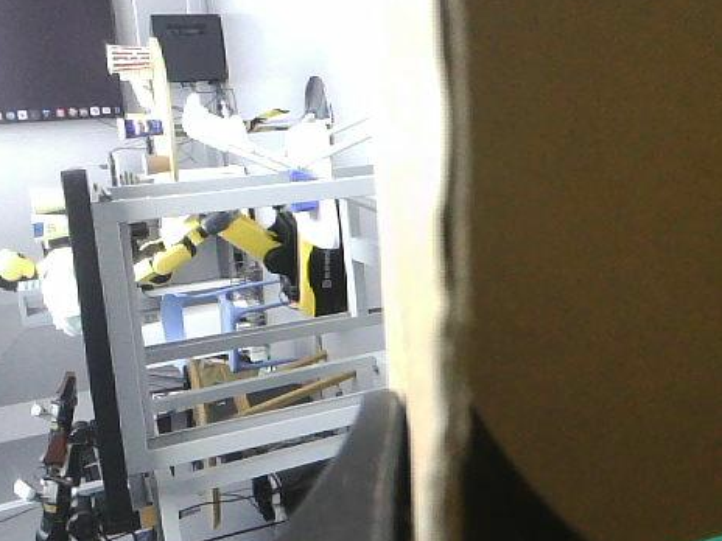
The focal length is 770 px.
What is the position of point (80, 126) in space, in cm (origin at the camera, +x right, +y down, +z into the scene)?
(-151.5, -78.4, 427.6)

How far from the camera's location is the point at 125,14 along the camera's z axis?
4313mm

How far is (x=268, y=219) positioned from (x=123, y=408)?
6.088 ft

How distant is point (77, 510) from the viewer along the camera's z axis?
2.458 metres

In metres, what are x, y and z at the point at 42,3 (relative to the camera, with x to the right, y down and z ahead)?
(-1.647, -1.393, 4.103)

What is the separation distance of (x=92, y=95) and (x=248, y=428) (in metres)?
2.672

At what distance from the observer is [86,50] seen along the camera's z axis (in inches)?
165.66

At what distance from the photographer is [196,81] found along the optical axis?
4.426 metres

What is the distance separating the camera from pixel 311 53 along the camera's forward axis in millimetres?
3457

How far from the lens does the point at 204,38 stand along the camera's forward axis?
4.383m

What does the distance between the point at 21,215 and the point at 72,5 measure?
1147 millimetres

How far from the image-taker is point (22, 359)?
14.320ft

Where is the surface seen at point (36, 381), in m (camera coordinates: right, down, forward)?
(-1.772, 0.607, 4.405)

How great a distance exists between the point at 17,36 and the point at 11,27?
0.170 ft

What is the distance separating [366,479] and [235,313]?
4.066 meters

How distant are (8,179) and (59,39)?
787mm

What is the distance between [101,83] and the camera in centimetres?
426.0

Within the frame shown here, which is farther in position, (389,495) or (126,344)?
(126,344)

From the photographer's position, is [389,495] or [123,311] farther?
[123,311]

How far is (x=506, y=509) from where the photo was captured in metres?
0.082
